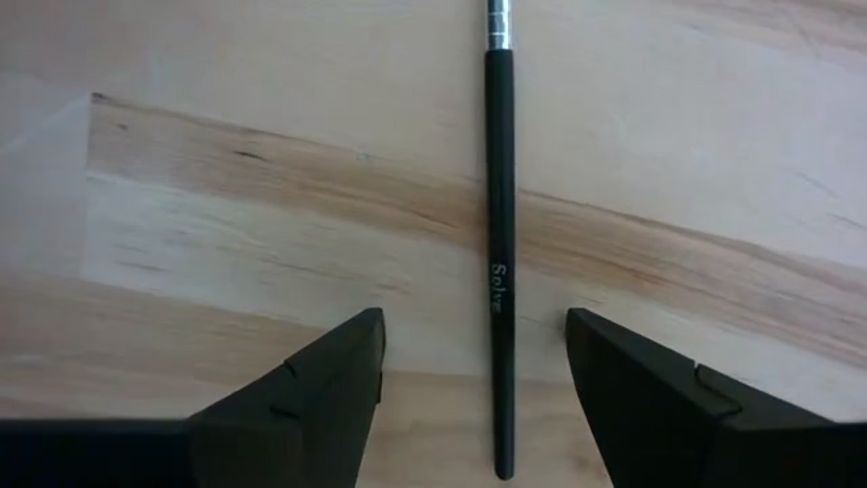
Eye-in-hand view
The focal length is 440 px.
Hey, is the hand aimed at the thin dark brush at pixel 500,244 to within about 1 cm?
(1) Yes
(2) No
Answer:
(2) No
